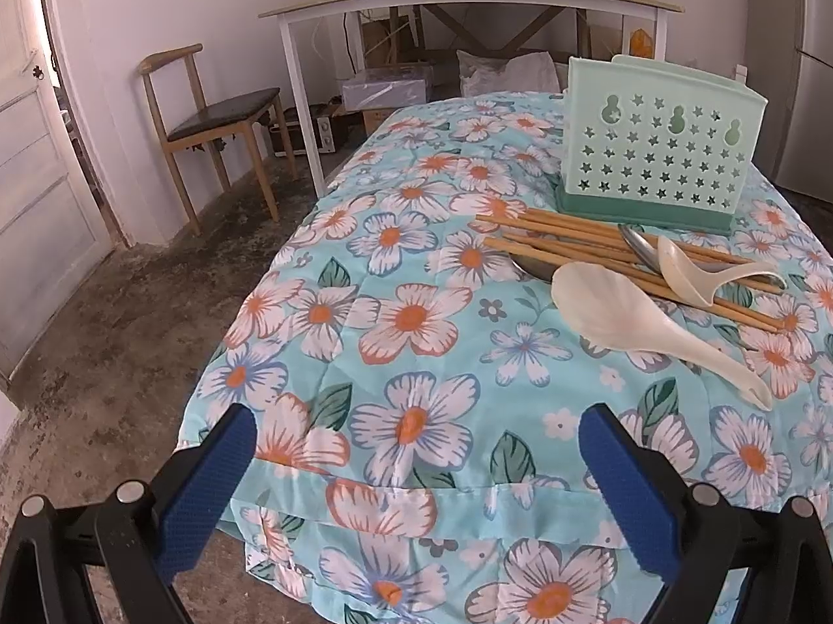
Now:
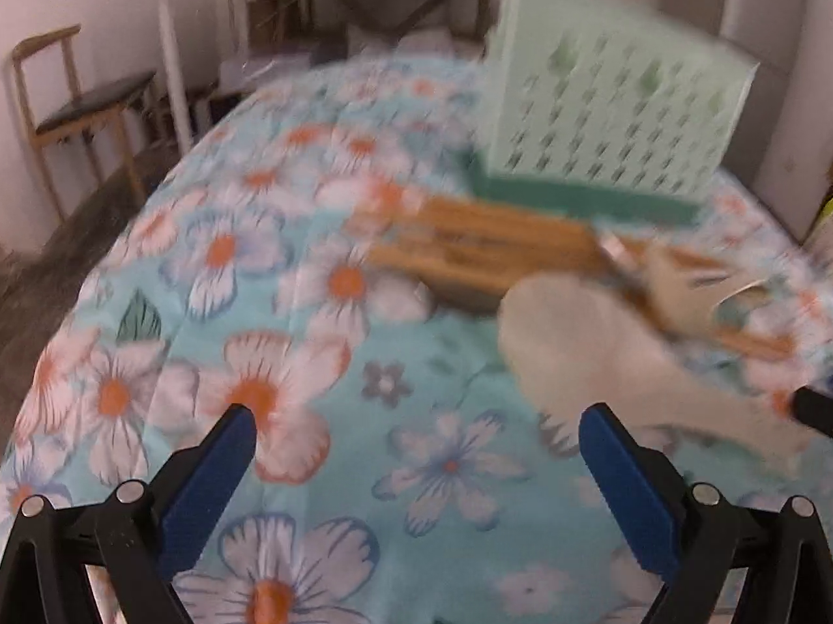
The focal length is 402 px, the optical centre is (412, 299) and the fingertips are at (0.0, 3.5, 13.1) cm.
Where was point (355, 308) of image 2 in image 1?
[476, 272]
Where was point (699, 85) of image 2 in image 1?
[716, 123]
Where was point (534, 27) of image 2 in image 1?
[589, 89]
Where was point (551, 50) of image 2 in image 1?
[603, 106]
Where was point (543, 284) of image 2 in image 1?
[581, 266]
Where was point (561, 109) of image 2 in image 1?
[613, 147]
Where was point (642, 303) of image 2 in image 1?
[659, 281]
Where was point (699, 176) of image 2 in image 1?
[728, 193]
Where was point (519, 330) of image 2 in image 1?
[565, 290]
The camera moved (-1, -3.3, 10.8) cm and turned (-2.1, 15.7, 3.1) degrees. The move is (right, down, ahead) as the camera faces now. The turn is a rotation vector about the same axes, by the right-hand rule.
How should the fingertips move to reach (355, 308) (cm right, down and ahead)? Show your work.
Match in image 1: (476, 272)
Lens distortion: small
Corrected for the turn = (476, 272) rotated by (2.1, -15.7, -3.1) degrees = (363, 257)
Shift in y = 257 - 308 = -51 px
Pixels from centre = 257 - 299 = -42 px
Depth = (focal length · move down - pixels from centre · move ahead) / shift = (402 · (-3.3) - (-42) · 10.8) / (-51) = (-1326.6 - (-453.6)) / (-51) = -873 / (-51) = 17.1 cm
Right of the camera = (x - centre x) · depth / focal length = (355 - 412) · 17.1 / 402 = -2.4 cm
Down from the camera = (y - centre y) · depth / focal length = (308 - 299) · 17.1 / 402 = 0.4 cm
From the fingertips = (right, down, depth) - fingertips = (-2.4, 0.4, 17.1) - (0.0, 3.5, 13.1) = (-2.4, -3.1, 4.0) cm
Would closing now pinch that exact spot? no
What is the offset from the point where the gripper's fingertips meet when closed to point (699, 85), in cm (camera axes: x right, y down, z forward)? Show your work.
Match in image 1: (716, 123)
Lens distortion: too large to triangulate
Depth by eye ≈ 17.7 cm
Right of the camera ≈ 18.0 cm
Down from the camera ≈ -13.5 cm
From the fingertips = (right, down, depth) - fingertips = (18.0, -13.5, 17.7) - (0.0, 3.5, 13.1) = (18.0, -17.0, 4.6) cm
Would closing now pinch that exact spot? no
